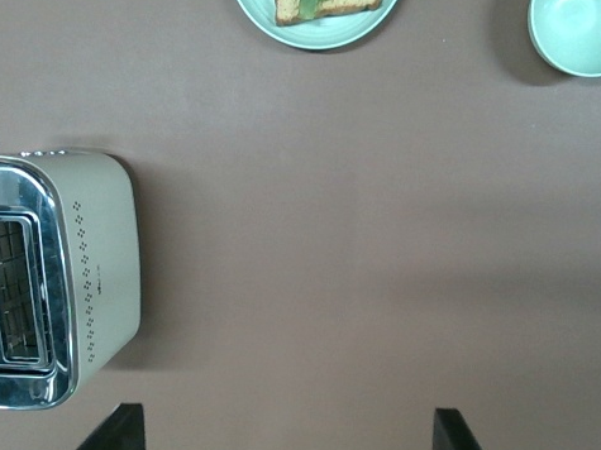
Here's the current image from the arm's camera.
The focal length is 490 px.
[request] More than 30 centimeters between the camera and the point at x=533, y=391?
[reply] Yes
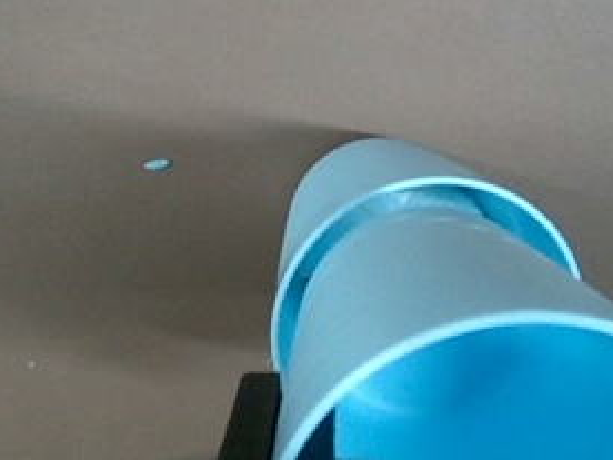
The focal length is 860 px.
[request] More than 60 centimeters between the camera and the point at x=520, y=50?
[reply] No
